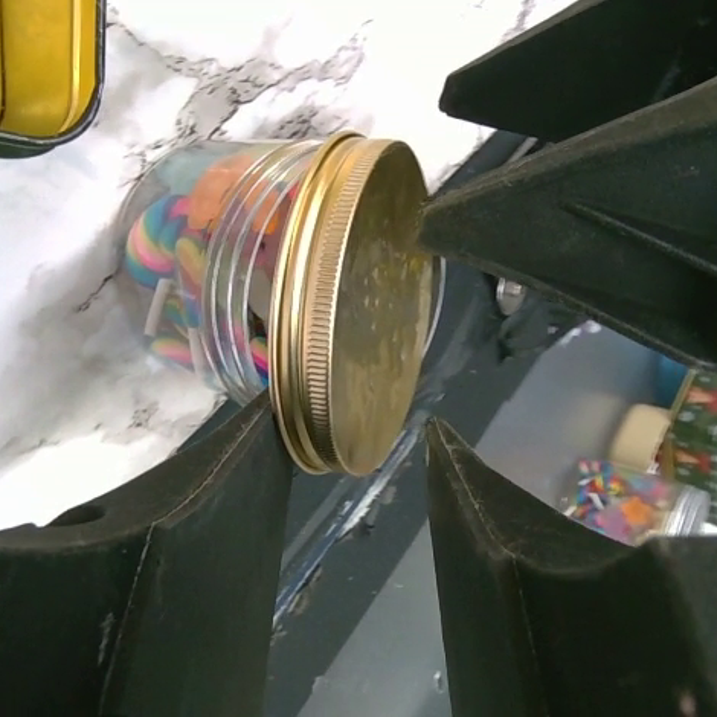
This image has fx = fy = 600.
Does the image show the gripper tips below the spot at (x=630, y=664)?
No.
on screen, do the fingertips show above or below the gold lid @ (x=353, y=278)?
Below.
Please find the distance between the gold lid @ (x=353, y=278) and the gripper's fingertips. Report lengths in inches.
~1.5 in.
